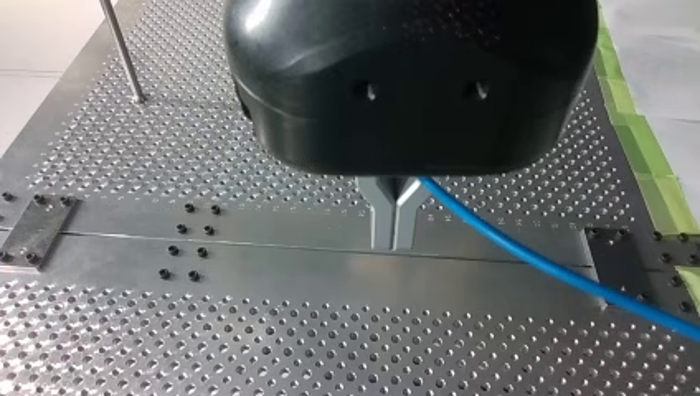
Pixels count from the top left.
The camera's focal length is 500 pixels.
<question>Depth of the spot at (81, 165) from the viewer?
A: 110.1 inches B: 51.7 inches C: 24.3 inches</question>
<answer>C: 24.3 inches</answer>
<question>Tell me the distance between the camera and the spot at (139, 56).
A: 117.3 inches B: 59.7 inches C: 30.4 inches</question>
<answer>C: 30.4 inches</answer>
<question>For this image, determine the depth of the spot at (154, 301).
A: 13.9 inches B: 19.6 inches</question>
<answer>B: 19.6 inches</answer>
<question>Out of the spot at (203, 205) and the spot at (563, 327), which is closer in?
A: the spot at (203, 205) B: the spot at (563, 327)</question>
<answer>B: the spot at (563, 327)</answer>
